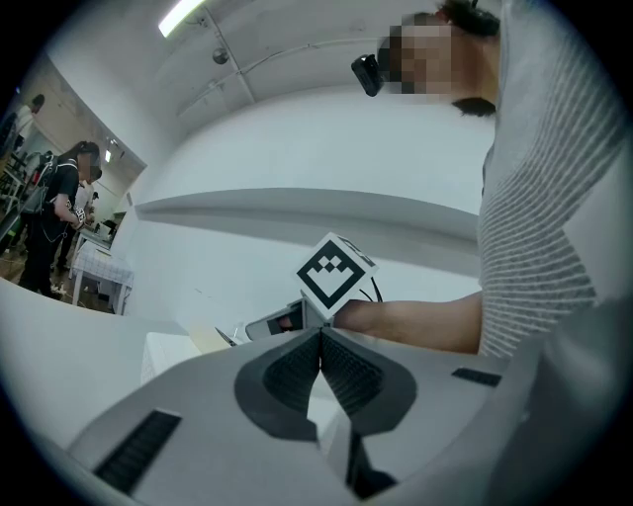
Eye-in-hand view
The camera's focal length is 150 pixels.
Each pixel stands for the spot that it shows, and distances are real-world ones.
Measured point to point, point (239,296) and point (278,232) are 334 millimeters apart.
Along the camera's viewing axis, point (240,144) is 679 millimeters out.
From the viewpoint of this photo, point (278,232) is 651 millimeters away.
